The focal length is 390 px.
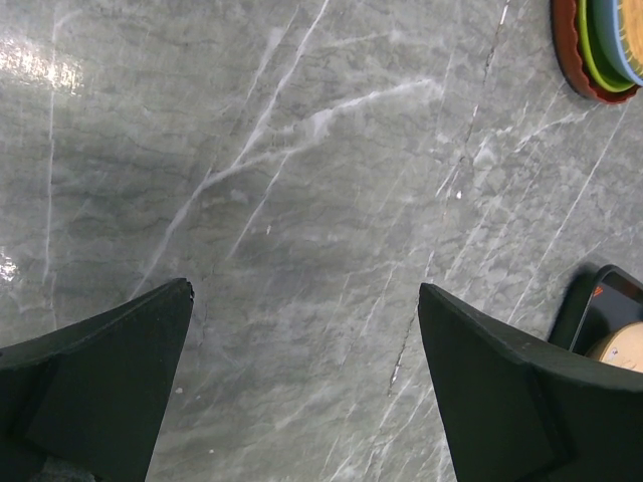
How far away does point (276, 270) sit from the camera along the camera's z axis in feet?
0.671

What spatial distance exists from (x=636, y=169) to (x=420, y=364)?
1.115 feet

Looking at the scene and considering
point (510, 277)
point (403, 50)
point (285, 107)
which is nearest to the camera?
point (285, 107)

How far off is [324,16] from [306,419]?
223 millimetres

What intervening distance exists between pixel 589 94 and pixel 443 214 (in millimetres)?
163

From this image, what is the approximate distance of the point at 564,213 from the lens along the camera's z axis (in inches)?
13.94

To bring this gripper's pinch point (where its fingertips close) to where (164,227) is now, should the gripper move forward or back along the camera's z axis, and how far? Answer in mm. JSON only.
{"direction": "forward", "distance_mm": 20}

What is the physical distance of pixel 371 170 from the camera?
0.731ft

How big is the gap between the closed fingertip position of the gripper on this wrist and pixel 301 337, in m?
0.083

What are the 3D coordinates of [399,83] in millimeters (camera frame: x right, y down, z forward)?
(44, -90, 220)

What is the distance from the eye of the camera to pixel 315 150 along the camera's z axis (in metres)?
0.201

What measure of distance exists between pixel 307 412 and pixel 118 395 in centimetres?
16.4

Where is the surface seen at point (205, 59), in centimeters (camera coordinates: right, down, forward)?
(-4.8, -7.6, 16.2)

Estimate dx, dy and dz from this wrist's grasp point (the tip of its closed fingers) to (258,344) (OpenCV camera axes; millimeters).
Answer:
(-27, 36, 60)

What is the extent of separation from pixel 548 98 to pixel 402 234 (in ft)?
0.562

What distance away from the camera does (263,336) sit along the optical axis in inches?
8.26

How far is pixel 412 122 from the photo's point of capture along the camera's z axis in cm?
23.1

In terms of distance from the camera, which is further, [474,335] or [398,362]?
[398,362]

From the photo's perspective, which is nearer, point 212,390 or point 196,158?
point 196,158

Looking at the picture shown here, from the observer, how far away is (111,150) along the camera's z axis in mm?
152

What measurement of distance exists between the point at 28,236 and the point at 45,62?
0.062 meters

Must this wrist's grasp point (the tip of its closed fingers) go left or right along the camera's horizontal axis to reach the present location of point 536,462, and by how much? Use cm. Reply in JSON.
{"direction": "right", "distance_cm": 4.5}

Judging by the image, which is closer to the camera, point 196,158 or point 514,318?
point 196,158

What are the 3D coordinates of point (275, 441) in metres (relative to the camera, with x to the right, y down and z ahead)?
(-0.026, 0.117, 0.231)

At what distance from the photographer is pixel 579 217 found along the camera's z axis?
0.372 meters

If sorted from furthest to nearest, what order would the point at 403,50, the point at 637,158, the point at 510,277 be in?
the point at 637,158
the point at 510,277
the point at 403,50

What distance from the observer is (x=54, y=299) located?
0.502ft
